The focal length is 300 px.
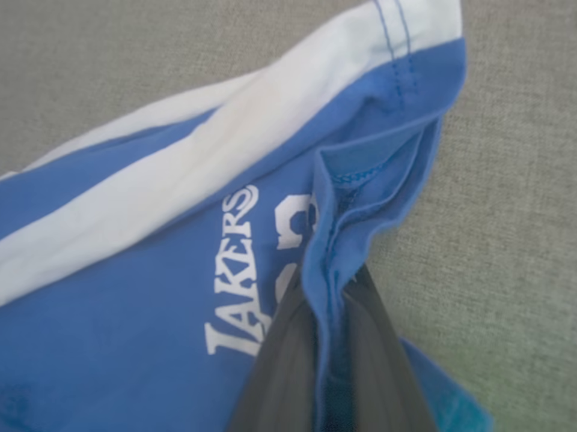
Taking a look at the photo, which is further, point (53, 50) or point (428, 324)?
point (53, 50)

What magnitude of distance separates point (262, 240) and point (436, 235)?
57 mm

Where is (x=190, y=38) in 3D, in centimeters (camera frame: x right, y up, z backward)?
(-4.6, 8.3, -14.3)

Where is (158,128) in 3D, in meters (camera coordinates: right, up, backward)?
(-0.047, 0.032, -0.114)

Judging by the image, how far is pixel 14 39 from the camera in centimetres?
18.7

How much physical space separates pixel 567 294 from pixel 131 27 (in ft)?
0.709

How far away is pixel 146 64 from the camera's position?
14.7 cm

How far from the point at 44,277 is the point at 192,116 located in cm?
7.8

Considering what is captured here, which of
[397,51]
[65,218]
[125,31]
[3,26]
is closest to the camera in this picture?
[397,51]

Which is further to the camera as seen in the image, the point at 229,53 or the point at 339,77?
the point at 229,53

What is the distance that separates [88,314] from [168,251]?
0.038 metres

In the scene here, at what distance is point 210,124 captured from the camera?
9.9 cm

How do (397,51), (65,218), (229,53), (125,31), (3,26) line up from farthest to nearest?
(3,26), (125,31), (229,53), (65,218), (397,51)

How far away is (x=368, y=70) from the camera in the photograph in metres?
0.087

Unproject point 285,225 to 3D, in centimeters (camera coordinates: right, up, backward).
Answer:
(-0.1, -0.3, -9.3)

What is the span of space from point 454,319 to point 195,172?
9.5 centimetres

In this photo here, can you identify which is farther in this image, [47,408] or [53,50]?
[53,50]

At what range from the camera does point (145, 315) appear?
0.106m

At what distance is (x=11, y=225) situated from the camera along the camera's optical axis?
0.116m

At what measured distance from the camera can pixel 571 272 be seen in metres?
0.080

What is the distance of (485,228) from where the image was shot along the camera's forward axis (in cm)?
9.0

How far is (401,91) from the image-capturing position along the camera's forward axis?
90 mm

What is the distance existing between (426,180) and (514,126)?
35mm
